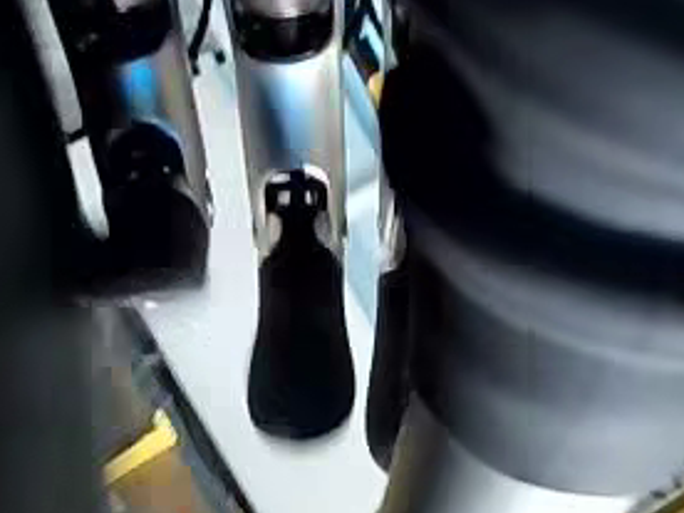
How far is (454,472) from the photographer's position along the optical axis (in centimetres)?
8.9

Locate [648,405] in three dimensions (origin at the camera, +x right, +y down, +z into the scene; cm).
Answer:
(3.3, 1.6, 7.7)

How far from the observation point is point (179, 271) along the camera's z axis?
0.418 ft

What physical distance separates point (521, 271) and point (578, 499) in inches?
1.50

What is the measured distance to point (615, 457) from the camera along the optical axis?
8.3cm

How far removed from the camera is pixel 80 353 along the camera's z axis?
10.3 cm

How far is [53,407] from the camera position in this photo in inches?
3.06

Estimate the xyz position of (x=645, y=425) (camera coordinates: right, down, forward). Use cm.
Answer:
(3.4, 1.8, 7.9)

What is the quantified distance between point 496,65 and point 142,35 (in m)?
0.081

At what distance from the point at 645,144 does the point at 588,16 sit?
12 millimetres

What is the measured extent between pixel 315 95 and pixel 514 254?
0.088m

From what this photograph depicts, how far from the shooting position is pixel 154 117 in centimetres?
14.3

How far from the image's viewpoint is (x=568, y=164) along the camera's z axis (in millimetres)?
61

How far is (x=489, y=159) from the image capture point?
6.3 cm

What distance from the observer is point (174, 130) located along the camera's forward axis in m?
0.153

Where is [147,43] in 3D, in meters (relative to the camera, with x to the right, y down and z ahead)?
(-0.029, -0.031, 0.126)
